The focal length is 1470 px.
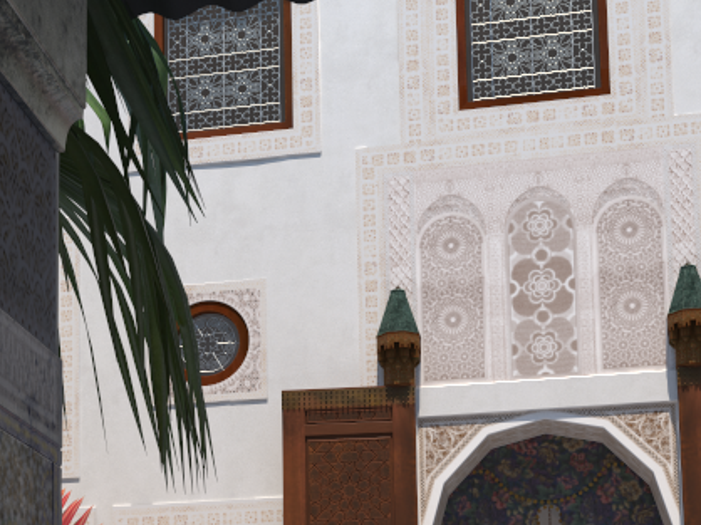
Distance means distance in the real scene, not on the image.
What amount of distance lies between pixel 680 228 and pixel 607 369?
667 mm

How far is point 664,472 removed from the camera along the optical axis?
20.2 feet

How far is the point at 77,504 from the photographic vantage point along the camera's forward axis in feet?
19.2

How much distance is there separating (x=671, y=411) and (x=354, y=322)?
141 centimetres

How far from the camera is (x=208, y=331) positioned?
9.16 meters

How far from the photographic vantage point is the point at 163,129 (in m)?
2.36

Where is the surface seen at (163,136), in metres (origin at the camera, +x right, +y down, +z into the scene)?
(-0.29, -0.19, 2.37)

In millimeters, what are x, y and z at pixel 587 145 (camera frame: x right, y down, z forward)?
(1011, -474, 6709)

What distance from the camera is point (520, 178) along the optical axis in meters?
6.70

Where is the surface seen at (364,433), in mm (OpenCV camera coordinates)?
(66, 719, 6334)

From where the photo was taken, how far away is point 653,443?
6.22m

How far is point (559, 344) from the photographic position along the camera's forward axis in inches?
253

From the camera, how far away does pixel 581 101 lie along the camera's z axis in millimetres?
6780

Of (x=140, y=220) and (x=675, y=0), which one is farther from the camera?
(x=675, y=0)

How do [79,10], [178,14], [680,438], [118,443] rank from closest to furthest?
[79,10] < [178,14] < [680,438] < [118,443]

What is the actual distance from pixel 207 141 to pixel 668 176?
2040 millimetres

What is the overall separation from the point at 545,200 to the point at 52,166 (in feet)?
16.4

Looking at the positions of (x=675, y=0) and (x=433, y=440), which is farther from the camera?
(x=675, y=0)

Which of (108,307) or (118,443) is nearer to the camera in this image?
(108,307)

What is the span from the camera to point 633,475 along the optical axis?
648 centimetres

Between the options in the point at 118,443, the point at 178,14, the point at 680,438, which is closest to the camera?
the point at 178,14

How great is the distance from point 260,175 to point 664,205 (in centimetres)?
177

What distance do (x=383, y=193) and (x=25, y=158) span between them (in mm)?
5096
